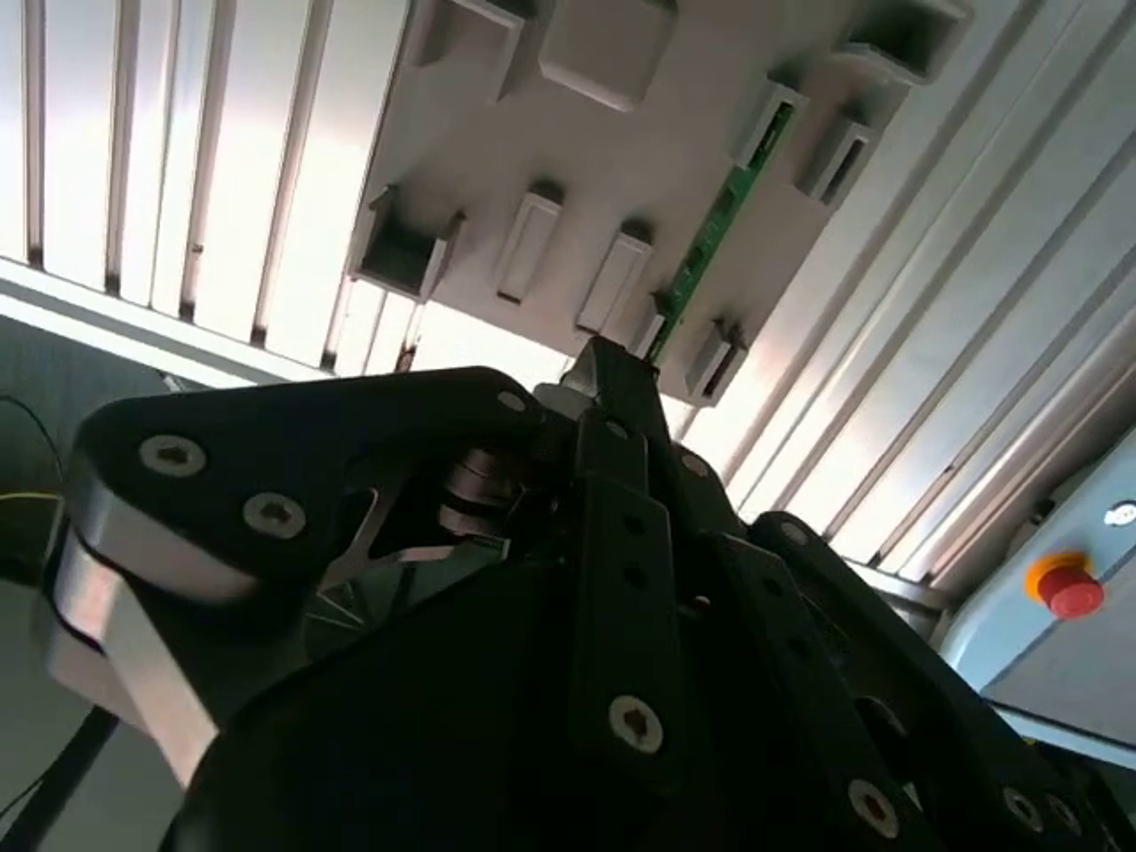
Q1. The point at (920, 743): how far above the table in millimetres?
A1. It's 285 mm up.

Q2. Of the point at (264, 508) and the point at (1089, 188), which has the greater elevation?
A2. The point at (264, 508) is higher.

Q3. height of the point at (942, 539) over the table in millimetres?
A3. It's 0 mm up.

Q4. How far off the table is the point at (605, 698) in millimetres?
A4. Its height is 301 mm.

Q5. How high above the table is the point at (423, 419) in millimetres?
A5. It's 258 mm up.

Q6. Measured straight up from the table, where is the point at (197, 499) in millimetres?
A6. It's 289 mm up.

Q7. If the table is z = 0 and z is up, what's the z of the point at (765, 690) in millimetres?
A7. Its height is 292 mm.

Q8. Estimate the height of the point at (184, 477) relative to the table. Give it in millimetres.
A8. It's 286 mm up.

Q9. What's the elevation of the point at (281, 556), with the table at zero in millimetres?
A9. It's 292 mm up.

